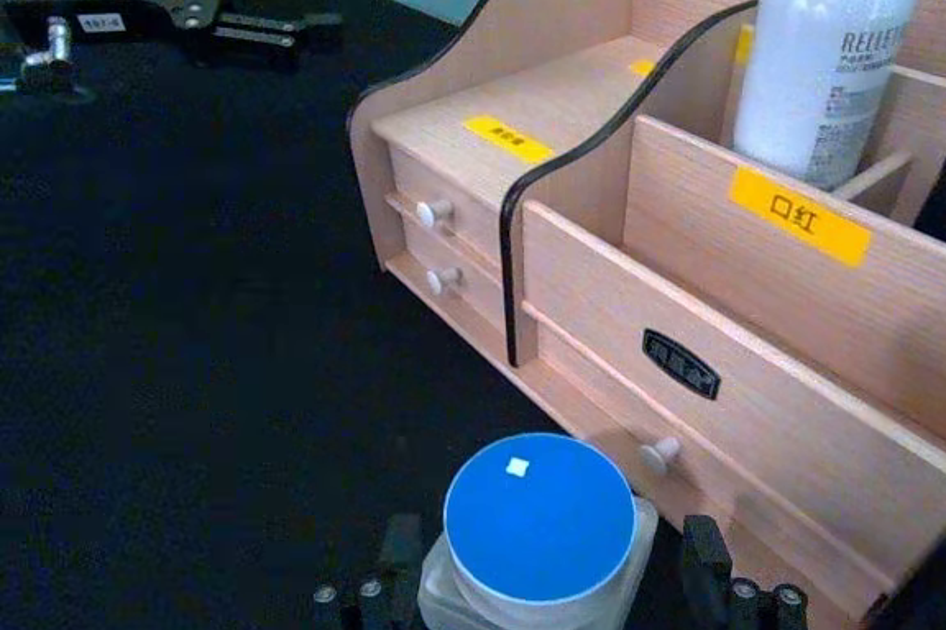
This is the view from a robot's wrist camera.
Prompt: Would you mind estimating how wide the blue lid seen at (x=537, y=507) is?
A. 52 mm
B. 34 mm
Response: A.

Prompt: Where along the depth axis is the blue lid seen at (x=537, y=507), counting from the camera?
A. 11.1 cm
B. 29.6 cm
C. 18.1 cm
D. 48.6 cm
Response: C.

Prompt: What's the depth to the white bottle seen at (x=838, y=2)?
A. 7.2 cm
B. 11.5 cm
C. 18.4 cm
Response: C.

